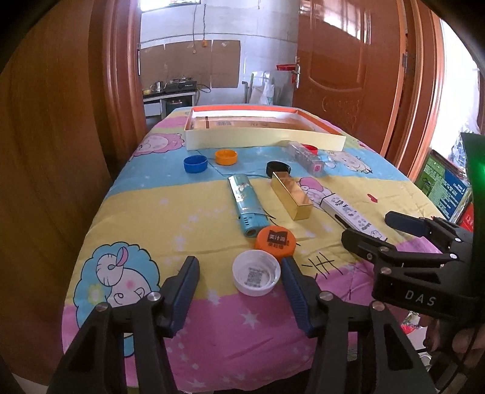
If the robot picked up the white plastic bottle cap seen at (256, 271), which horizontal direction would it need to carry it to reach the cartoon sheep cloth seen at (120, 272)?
Left.
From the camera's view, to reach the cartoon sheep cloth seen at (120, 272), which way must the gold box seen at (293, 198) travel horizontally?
Left.
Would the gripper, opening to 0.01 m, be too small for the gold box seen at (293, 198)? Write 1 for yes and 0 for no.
1
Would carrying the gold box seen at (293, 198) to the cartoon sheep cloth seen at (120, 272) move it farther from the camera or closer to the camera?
Closer.
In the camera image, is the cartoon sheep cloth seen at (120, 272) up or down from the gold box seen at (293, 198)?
Down.
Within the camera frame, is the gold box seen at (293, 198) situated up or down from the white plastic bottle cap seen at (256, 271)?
Up.
